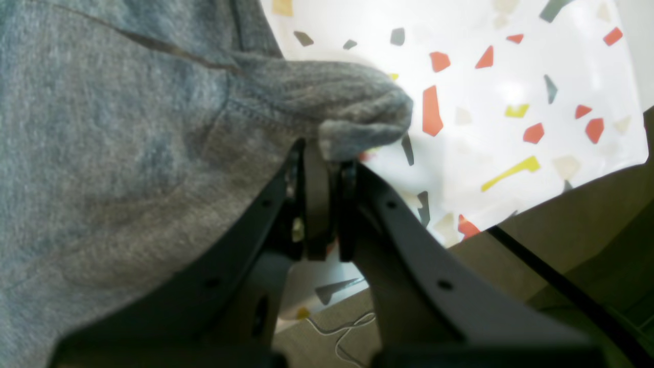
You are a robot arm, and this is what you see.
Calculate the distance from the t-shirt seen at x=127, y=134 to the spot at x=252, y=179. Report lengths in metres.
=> 0.050
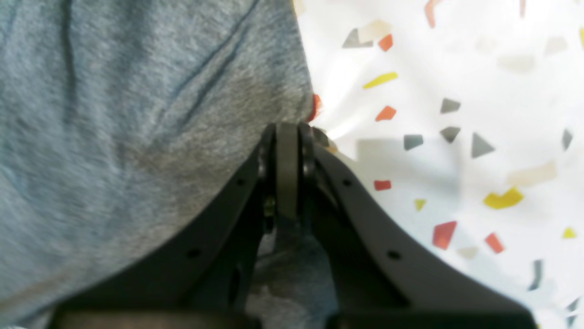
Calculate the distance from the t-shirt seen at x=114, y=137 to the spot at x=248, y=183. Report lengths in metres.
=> 0.083
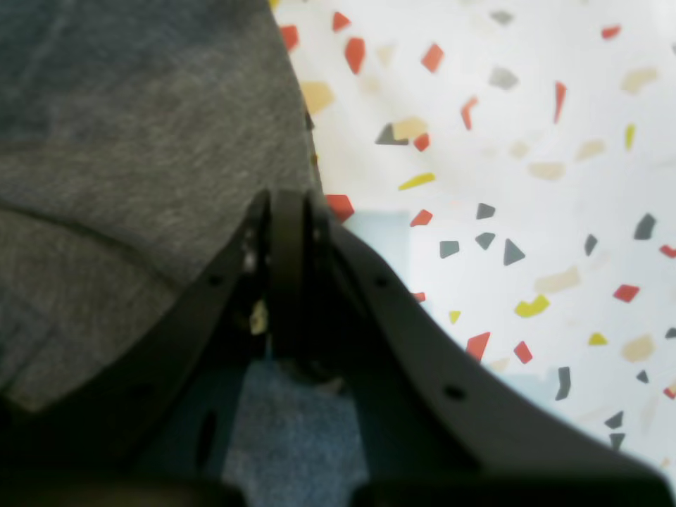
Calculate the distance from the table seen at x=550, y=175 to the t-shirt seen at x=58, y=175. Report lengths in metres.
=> 0.174
